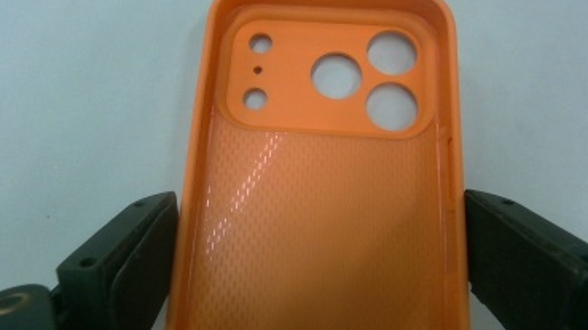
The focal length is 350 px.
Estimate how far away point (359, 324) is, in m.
0.09
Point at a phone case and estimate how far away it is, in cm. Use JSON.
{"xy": [319, 286], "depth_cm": 8.8}
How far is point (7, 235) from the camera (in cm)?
10.4
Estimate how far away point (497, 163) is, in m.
0.11
